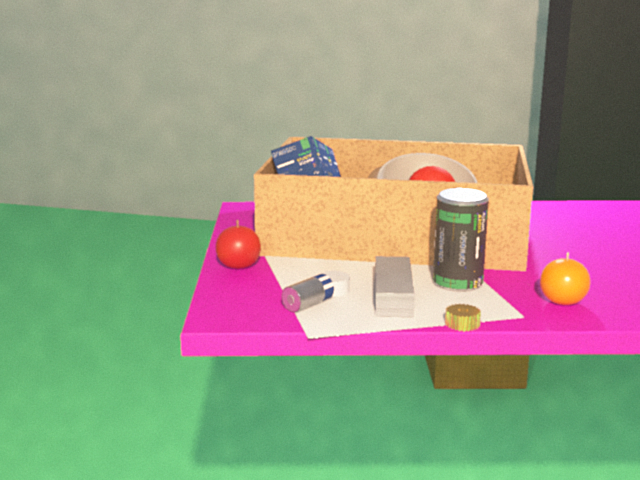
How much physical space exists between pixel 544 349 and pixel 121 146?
11.739 ft

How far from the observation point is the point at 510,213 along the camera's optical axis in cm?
119.4

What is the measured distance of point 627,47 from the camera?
288.4 centimetres

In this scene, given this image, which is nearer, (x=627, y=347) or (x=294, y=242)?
(x=627, y=347)

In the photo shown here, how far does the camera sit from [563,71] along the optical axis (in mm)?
2934

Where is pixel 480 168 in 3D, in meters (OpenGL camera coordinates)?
(0.261, 0.116, -1.438)

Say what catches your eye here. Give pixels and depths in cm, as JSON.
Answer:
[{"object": "battery", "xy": [307, 292], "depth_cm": 106.9}, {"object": "block", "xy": [394, 287], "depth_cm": 107.0}]

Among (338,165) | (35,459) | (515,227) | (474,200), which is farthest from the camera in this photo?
(35,459)

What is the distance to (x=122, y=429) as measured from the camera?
2463mm

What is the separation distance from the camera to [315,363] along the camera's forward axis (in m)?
2.856

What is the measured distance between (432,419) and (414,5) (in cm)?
197.0

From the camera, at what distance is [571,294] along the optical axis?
42.28 inches

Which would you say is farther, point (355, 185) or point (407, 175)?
point (407, 175)

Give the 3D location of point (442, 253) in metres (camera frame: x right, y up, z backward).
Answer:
(0.157, -0.017, -1.132)

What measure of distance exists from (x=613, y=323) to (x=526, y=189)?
22.4 cm

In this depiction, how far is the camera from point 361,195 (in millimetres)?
1219

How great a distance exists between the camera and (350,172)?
4.839 ft

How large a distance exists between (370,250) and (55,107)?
3475 mm
